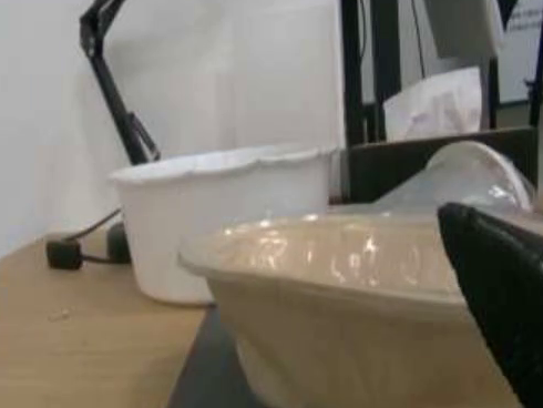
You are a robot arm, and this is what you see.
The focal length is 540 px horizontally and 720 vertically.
Query: Is the surface at (489, 272) more distant from the camera than 20 centimetres? Return a boolean.
Result: False
Query: what is distance of the surface at (77, 18) to the camera
In cm, please.
Result: 82.6 centimetres
Query: Find the depth of the surface at (396, 265). In cm, please.
Result: 33.2 centimetres
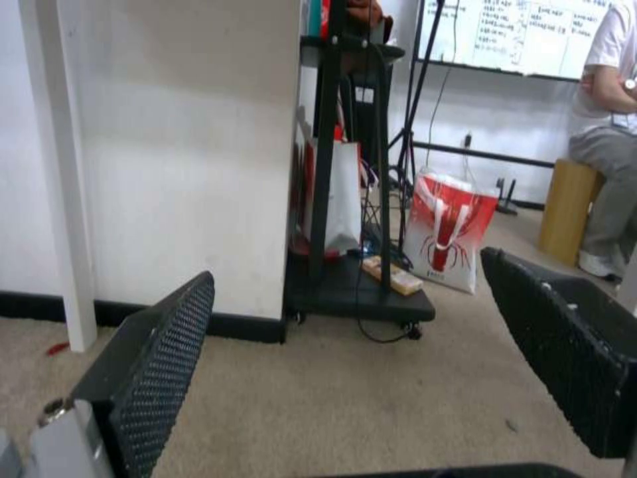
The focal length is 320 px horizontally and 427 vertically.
Query: Is the surface at (446, 35) more distant from the camera than 300 centimetres? Return a boolean.
Result: False
Query: what is distance of the surface at (459, 74) to the camera
In cm, please.
Result: 260.5 centimetres
Query: Find the depth of the surface at (308, 206). In cm, please.
Result: 99.6 centimetres
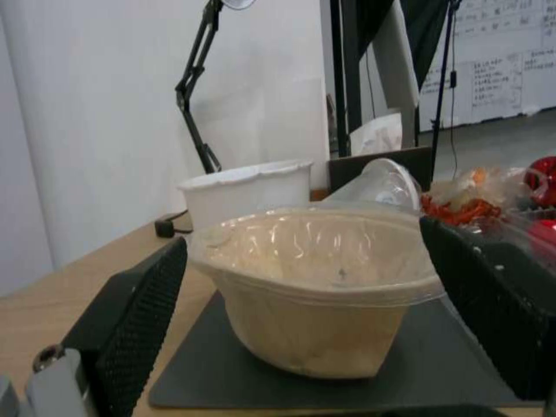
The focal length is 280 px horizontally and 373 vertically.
Query: Is the surface at (536, 61) more distant from the camera than 140 centimetres? Return a boolean.
Result: True
Query: what is distance of the surface at (553, 284) to the camera
In cm, please.
Result: 7.2 centimetres
Query: Find the depth of the surface at (73, 366). In cm, please.
Result: 6.3 centimetres
